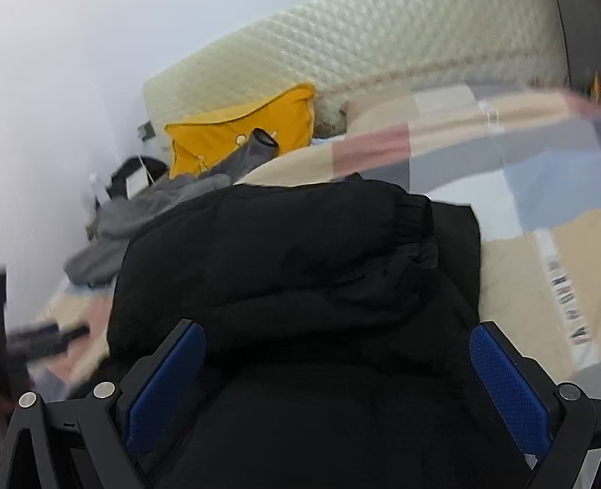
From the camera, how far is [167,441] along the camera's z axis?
236mm

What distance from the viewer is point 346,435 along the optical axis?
0.208 meters

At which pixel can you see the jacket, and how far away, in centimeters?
[311,258], 26.3 centimeters

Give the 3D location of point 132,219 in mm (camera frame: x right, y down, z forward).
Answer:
(-475, -64, 810)

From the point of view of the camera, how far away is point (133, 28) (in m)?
1.157

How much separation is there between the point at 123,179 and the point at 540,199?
5.723 feet

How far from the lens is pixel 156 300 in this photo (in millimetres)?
316

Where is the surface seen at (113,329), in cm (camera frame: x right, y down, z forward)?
(-25.1, 11.3, 36.2)

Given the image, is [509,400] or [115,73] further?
[115,73]

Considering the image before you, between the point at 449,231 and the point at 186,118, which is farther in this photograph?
the point at 186,118

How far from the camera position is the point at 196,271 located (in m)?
0.304

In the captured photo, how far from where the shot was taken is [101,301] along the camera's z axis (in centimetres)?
67.4

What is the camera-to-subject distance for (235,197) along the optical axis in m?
0.333

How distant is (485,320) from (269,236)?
24.0cm

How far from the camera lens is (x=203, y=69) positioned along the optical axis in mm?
1131

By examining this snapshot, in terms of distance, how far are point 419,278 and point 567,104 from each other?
2.465ft

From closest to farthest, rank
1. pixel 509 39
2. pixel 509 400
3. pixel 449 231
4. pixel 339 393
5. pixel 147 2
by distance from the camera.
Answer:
pixel 509 400, pixel 339 393, pixel 449 231, pixel 509 39, pixel 147 2

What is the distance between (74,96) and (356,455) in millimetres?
1984
